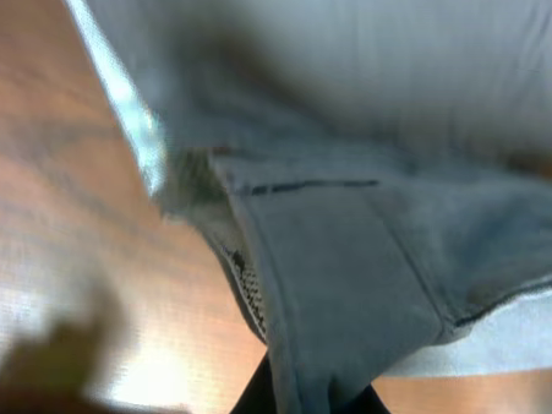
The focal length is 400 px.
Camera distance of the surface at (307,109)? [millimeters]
334 millimeters.

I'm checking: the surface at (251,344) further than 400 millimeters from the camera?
Nope.

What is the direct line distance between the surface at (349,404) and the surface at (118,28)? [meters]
0.294 meters.

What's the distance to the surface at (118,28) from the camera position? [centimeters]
28.1 centimeters.

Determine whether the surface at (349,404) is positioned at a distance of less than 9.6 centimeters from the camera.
Yep.

